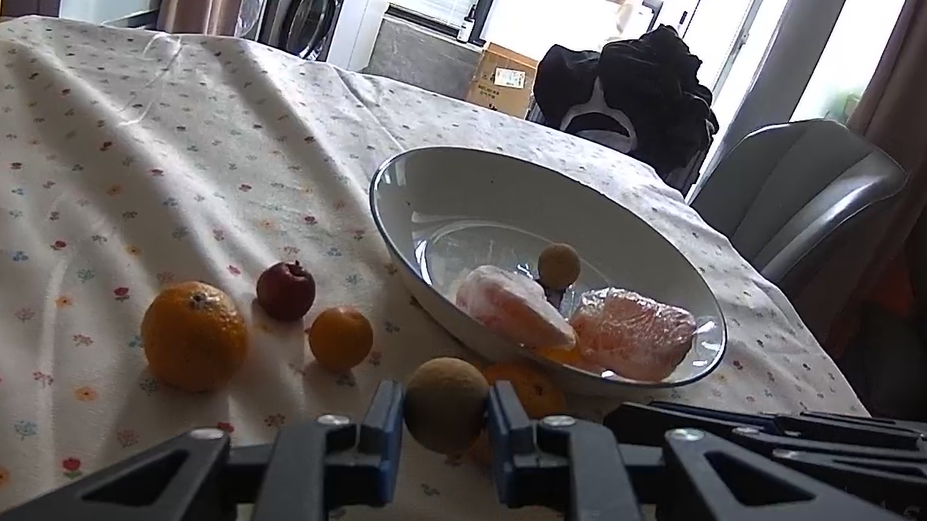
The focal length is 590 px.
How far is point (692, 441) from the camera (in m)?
0.089
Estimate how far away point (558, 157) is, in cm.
54.9
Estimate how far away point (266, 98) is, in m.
0.417
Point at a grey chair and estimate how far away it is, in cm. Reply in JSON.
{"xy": [801, 196], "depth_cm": 97.9}
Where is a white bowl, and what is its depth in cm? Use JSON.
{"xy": [456, 180], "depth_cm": 35.8}
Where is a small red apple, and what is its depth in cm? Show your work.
Location: (285, 290)
Endpoints: (286, 263), (286, 323)
Apparent size = 323 - 263 = 60 px
Actual size ≈ 2.5 cm
Depth = focal length · actual size / apparent size = 590 · 2.5 / 60 = 24.6 cm
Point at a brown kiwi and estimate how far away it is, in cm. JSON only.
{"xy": [447, 407], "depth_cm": 13.3}
